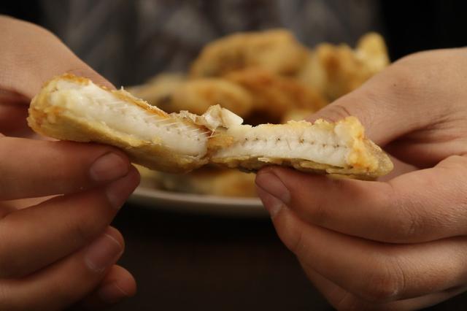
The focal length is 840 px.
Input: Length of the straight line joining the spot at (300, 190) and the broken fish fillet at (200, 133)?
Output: Just about 49 mm.
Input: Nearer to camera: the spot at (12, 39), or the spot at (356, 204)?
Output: It looks like the spot at (356, 204) is nearer.
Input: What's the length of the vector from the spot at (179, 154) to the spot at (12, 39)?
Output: Around 115 mm, point to point.
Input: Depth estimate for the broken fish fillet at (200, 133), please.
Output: 355 mm, roughly.
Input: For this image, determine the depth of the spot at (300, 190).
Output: The spot at (300, 190) sits about 343 mm away.
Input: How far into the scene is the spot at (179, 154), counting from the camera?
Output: Approximately 350 mm.
